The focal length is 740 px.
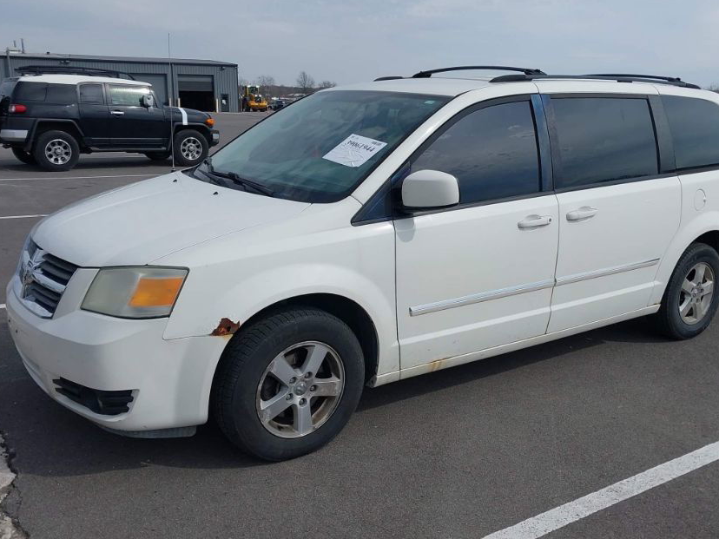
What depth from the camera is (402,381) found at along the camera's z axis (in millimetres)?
4550

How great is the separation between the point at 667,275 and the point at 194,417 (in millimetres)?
3309

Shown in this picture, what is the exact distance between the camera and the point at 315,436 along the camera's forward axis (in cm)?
360

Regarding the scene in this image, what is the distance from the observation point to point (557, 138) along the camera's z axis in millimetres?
4319

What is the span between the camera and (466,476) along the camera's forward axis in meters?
3.46

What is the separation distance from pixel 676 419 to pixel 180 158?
43.8ft

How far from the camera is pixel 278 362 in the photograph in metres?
3.41

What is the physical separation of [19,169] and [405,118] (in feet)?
41.9

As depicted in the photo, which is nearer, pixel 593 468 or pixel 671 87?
pixel 593 468

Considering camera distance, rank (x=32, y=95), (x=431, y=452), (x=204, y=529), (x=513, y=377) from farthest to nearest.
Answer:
1. (x=32, y=95)
2. (x=513, y=377)
3. (x=431, y=452)
4. (x=204, y=529)

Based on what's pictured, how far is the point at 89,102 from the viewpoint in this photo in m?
14.8

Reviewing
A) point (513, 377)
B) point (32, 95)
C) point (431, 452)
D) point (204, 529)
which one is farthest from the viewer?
point (32, 95)

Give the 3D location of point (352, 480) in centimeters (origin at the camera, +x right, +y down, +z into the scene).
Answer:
(-3, 97, 342)

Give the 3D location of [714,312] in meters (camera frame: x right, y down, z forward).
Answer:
(2.65, 0.32, 5.43)

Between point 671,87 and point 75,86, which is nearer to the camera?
point 671,87

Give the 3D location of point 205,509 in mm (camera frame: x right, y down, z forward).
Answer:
(-649, 1015, 3177)

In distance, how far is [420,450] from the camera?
12.2ft

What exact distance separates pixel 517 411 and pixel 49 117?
12787 mm

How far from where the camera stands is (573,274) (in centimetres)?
435

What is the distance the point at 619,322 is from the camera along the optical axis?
5304 millimetres

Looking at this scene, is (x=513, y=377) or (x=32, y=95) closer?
(x=513, y=377)

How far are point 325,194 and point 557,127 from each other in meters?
1.58

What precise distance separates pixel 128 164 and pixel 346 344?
14131 mm
